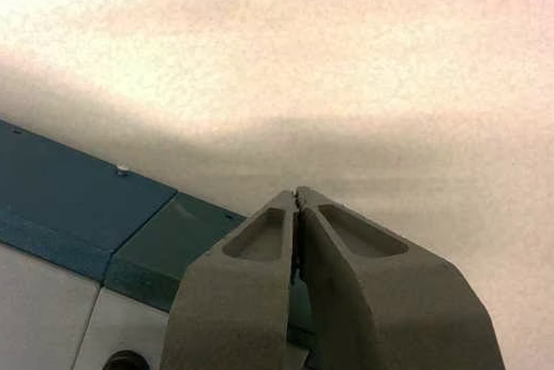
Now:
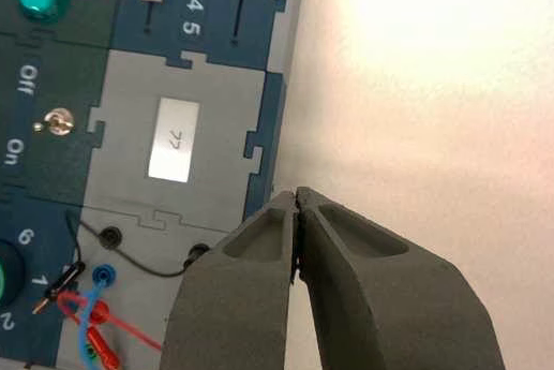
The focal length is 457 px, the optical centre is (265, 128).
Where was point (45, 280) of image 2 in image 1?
out of view
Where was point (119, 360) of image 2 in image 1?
out of view
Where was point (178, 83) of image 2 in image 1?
out of view
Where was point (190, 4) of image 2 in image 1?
out of view
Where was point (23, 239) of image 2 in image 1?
out of view
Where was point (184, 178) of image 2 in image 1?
out of view
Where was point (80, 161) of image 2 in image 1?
out of view
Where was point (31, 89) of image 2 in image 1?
out of view
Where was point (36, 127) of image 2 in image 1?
out of view
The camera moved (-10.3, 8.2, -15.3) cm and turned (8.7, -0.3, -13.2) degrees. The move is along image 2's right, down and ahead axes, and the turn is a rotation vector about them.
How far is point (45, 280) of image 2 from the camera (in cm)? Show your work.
In image 1: out of view, so can't triangulate
Depth by eye ≈ 27.7 cm
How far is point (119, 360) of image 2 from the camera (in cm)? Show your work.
In image 1: out of view, so can't triangulate
Depth by eye ≈ 26.8 cm
